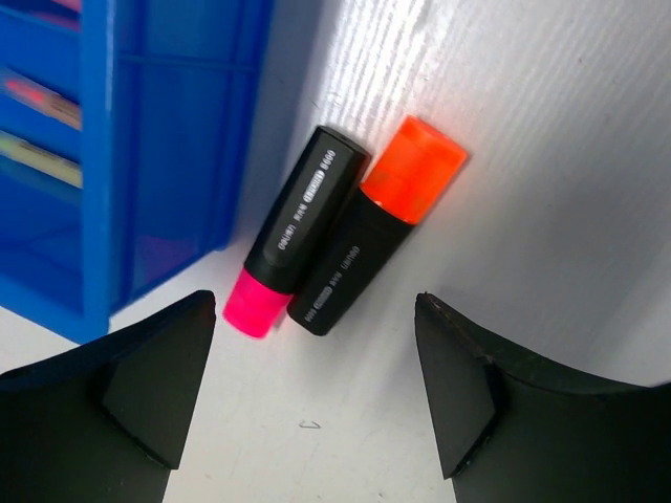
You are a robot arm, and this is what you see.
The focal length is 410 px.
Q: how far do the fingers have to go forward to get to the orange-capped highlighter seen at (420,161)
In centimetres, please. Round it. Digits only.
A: 4
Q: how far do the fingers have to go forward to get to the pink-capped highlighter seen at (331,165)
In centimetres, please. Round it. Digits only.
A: 5
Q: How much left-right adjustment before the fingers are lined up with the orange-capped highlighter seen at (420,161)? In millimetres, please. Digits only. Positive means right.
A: 38
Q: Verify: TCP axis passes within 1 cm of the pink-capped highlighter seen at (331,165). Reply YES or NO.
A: NO
